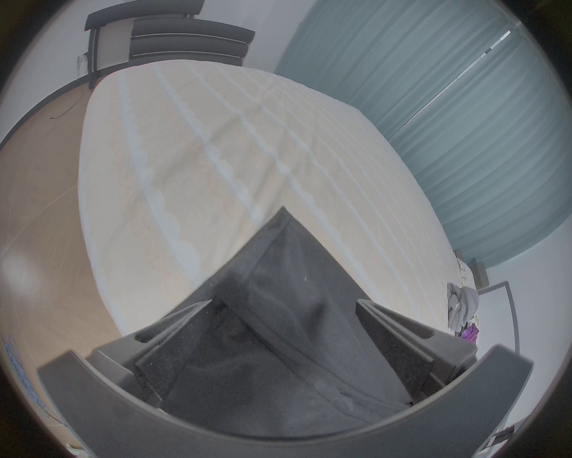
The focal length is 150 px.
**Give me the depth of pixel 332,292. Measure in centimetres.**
It's 14.4 centimetres away.

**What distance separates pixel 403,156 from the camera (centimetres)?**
Pixel 403,156 sits about 108.7 centimetres away.

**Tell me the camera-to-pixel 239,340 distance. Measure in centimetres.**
The camera is 9.2 centimetres from pixel 239,340.

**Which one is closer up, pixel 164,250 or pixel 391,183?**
Looks like pixel 164,250.

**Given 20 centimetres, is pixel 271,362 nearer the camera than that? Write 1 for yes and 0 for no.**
1

